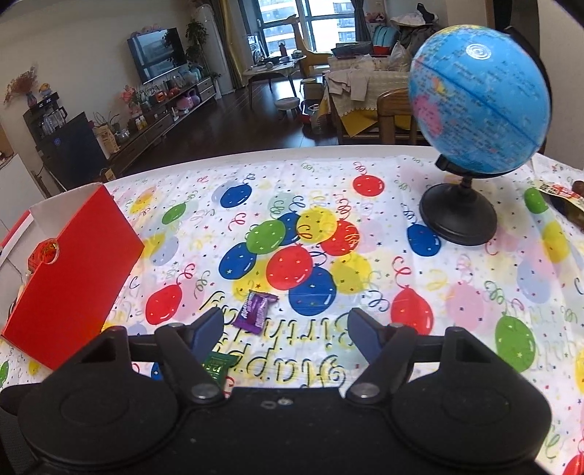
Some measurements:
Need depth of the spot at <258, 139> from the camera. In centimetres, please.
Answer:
228.6 cm
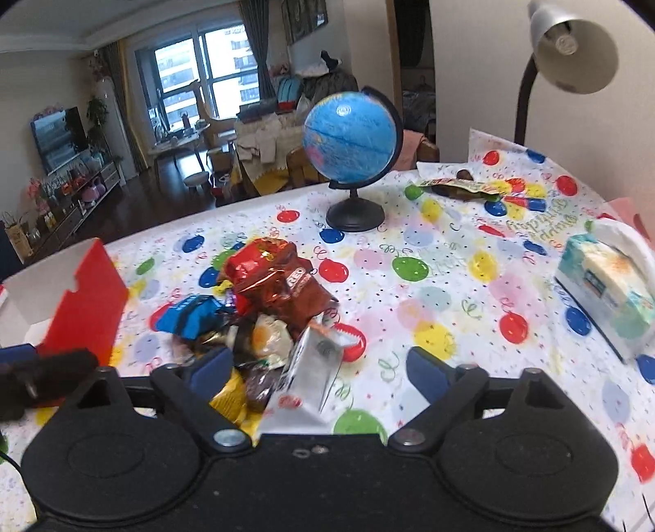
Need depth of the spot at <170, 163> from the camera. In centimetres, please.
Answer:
372.3 cm
